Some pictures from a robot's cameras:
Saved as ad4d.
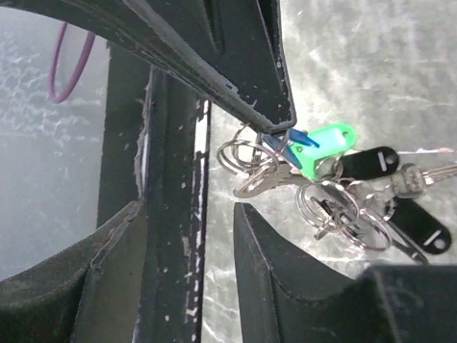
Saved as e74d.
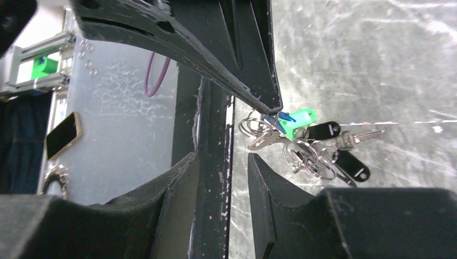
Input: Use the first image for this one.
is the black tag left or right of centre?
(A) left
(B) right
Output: (B) right
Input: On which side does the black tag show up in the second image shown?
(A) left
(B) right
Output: (B) right
